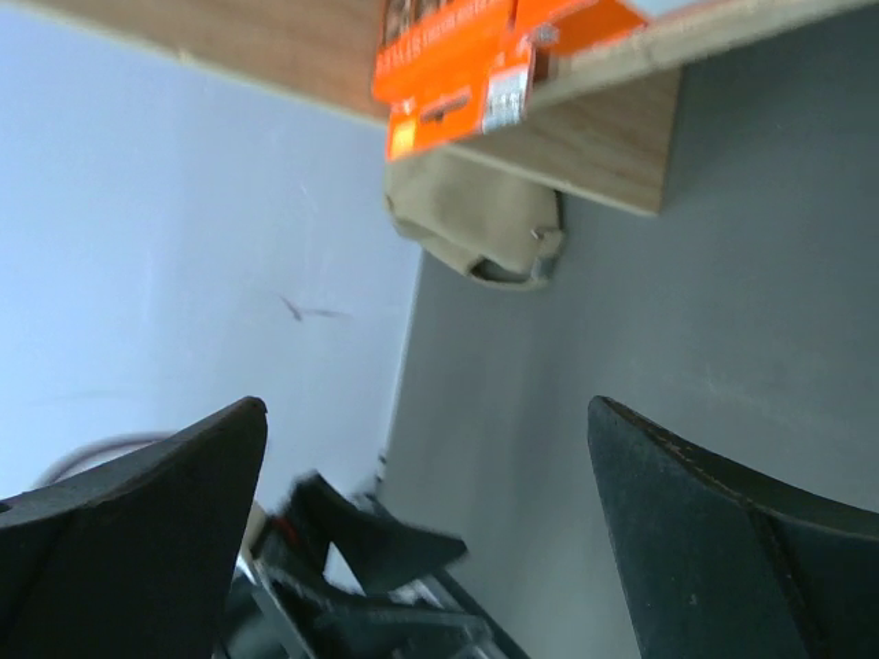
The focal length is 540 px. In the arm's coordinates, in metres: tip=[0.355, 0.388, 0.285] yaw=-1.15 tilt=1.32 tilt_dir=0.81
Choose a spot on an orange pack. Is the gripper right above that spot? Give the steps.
Orange pack: at (459, 62)
Going straight down, the gripper lands at: (823, 435)
Error right in the picture ≈ -0.015 m
Error up in the picture ≈ 0.135 m
Picture right, in the arm's axes = (cos(yaw), sin(yaw)) = (cos(-1.15), sin(-1.15)) = (0.408, -0.913)
Picture up, in the arm's axes = (-sin(yaw), cos(yaw)) = (0.913, 0.408)
Move = error right × picture right + error up × picture up = -0.015 × (0.408, -0.913) + 0.135 × (0.913, 0.408) = (0.117, 0.069) m
Target = tip + move = (0.355, 0.388) + (0.117, 0.069) = (0.472, 0.457) m
Length of the move = √(0.117² + 0.069²) = 0.136 m
Lined up (within 0.02 m)? 0.136 ≥ 0.02, so no
